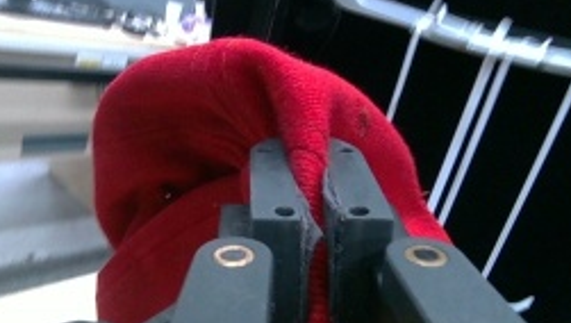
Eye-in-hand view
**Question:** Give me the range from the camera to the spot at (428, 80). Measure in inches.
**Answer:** 48.8 in

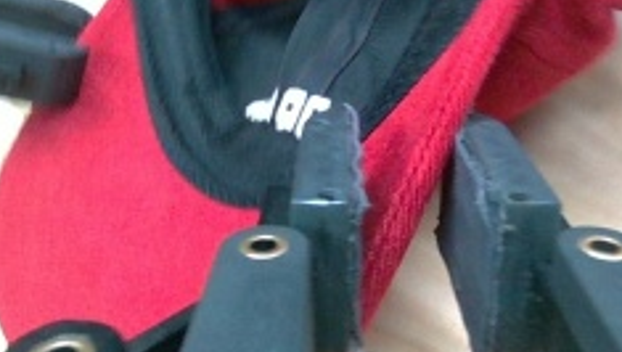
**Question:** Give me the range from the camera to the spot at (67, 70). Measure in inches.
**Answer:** 7.5 in

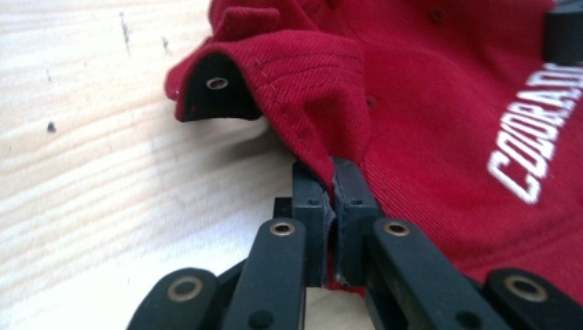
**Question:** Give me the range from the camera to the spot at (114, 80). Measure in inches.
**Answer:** 6.3 in

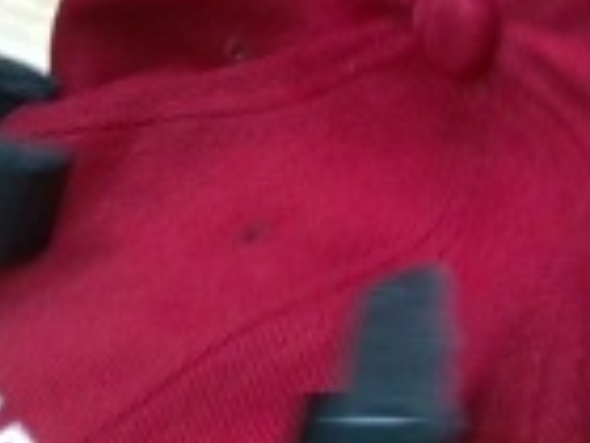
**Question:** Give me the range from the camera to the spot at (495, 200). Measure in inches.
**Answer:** 5.5 in

